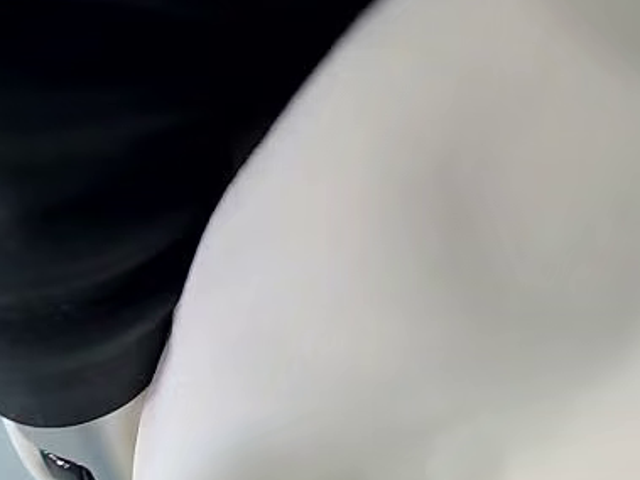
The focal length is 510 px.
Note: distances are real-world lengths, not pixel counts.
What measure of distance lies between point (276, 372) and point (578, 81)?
4.4 cm

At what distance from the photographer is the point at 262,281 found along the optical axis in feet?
0.192

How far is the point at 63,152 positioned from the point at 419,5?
0.117ft

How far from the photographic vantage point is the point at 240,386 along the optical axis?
6.0 centimetres

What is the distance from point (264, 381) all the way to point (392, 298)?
1.8cm

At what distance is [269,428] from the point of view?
0.194ft

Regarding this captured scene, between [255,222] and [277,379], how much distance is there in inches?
0.73

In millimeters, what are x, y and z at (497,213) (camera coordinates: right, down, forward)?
(19, -3, 55)

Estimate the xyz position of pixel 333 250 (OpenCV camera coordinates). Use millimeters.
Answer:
(2, 1, 55)

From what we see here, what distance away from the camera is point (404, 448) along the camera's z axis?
0.063 meters

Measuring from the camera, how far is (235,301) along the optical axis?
60mm

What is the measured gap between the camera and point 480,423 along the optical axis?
63 millimetres

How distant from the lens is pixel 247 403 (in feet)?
0.195

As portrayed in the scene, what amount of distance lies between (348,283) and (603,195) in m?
0.029

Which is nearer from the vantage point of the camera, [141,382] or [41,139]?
[41,139]

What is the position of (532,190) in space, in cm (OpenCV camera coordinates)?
(2.2, -0.5, 5.5)

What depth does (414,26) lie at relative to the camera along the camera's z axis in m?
0.050

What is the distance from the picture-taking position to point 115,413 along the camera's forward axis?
0.227ft
